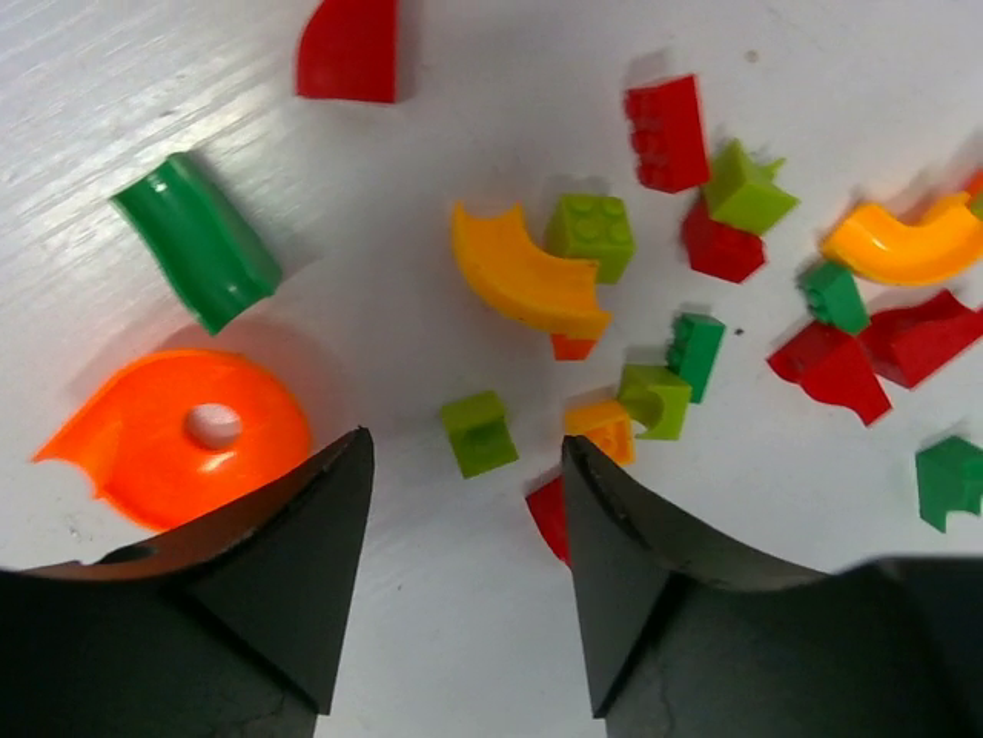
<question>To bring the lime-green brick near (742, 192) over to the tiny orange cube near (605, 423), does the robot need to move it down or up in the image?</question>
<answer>down</answer>
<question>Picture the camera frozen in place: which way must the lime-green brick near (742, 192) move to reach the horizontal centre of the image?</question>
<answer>left</answer>
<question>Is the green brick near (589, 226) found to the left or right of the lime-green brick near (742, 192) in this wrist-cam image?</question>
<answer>left</answer>
